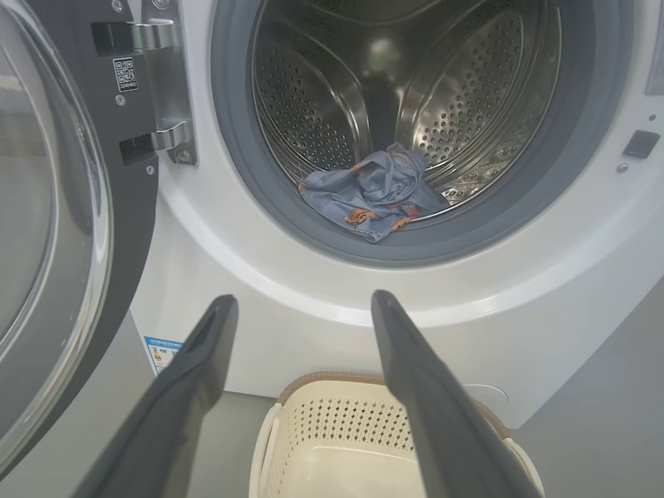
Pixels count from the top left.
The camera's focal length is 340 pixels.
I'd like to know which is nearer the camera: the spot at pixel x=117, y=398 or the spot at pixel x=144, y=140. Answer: the spot at pixel x=144, y=140
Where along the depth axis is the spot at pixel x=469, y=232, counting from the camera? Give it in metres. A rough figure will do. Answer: 0.34 m
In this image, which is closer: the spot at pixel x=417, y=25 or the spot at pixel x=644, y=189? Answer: the spot at pixel x=644, y=189
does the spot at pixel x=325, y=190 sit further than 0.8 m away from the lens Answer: no
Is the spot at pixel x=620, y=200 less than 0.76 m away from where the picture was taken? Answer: yes
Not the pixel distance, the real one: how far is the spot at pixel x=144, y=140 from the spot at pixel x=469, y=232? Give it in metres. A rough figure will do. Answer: 0.30 m
